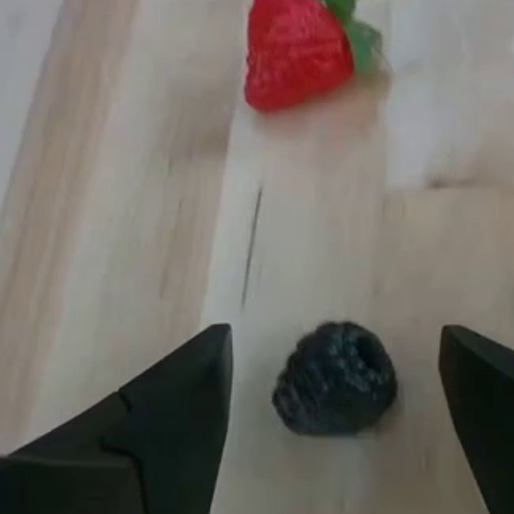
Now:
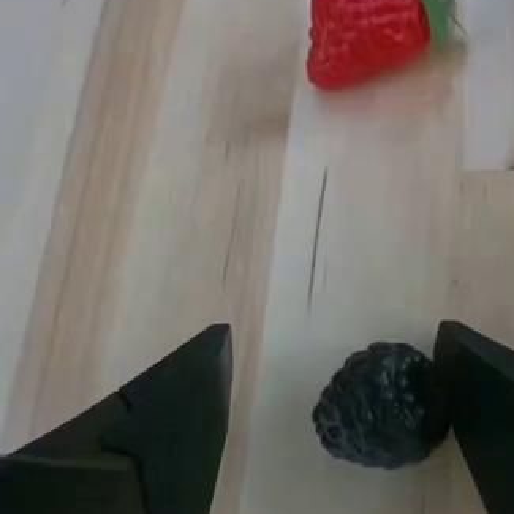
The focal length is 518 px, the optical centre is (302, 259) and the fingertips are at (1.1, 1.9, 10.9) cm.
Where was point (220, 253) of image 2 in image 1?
[160, 264]
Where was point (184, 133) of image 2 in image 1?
[129, 150]
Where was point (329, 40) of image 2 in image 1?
[264, 67]
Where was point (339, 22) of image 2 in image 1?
[271, 51]
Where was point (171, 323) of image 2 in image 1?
[112, 333]
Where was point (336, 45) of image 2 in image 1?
[269, 71]
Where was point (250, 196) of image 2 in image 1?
[191, 210]
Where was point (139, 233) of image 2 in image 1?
[83, 245]
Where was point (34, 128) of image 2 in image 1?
out of view
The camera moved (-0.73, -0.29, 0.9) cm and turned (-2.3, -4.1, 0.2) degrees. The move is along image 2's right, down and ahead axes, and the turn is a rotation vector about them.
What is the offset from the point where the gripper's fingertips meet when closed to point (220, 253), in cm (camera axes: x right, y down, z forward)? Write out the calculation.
Same point in image 1: (160, 264)
Lens distortion: small
With the camera's turn undone = (160, 264) rotated by (2.3, 4.1, -0.2) degrees = (199, 244)
Disparity in x = 199 − 220 = -21 px
Pixels from centre = 199 − 302 = -103 px
Depth = (focal length × move right − pixels from centre × move ahead) ÷ disparity = (518 × (-0.73) − (-103) × 0.9) ÷ (-21) = (-378.14 − (-92.7)) ÷ (-21) = -285.44 ÷ (-21) = 13.6 cm
Right of the camera = (x − centre x) × depth ÷ focal length = (220 − 302) × 13.6 ÷ 518 = -2.2 cm
Down from the camera = (y − centre y) × depth ÷ focal length = (253 − 259) × 13.6 ÷ 518 = -0.2 cm
From the fingertips = (right, down, depth) − fingertips = (-2.2, -0.2, 13.6) − (1.1, 1.9, 10.9) = (-3.3, -2.1, 2.7) cm
Would the fingertips close on that exact spot? no
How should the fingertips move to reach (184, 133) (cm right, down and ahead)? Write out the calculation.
Same point in image 1: (129, 150)
Lens distortion: small
With the camera's turn undone = (129, 150) rotated by (2.3, 4.1, -0.2) degrees = (168, 131)
Disparity in x = 168 − 184 = -16 px
Pixels from centre = 168 − 302 = -134 px
Depth = (focal length × move right − pixels from centre × move ahead) ÷ disparity = (518 × (-0.73) − (-134) × 0.9) ÷ (-16) = (-378.14 − (-120.6)) ÷ (-16) = -257.54 ÷ (-16) = 16.1 cm
Right of the camera = (x − centre x) × depth ÷ focal length = (184 − 302) × 16.1 ÷ 518 = -3.7 cm
Down from the camera = (y − centre y) × depth ÷ focal length = (133 − 259) × 16.1 ÷ 518 = -3.9 cm
From the fingertips = (right, down, depth) − fingertips = (-3.7, -3.9, 16.1) − (1.1, 1.9, 10.9) = (-4.8, -5.8, 5.2) cm
Would the fingertips close on that exact spot? no
